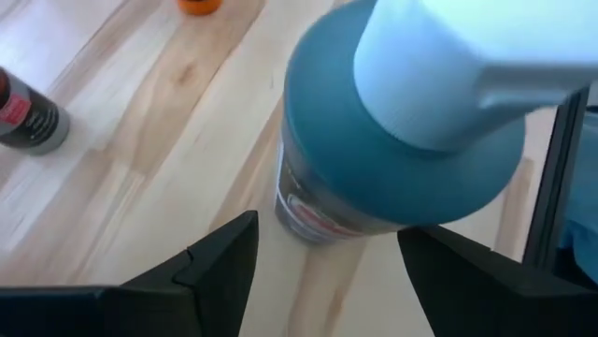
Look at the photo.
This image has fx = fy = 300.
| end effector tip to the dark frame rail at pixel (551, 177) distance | 18.8 cm |
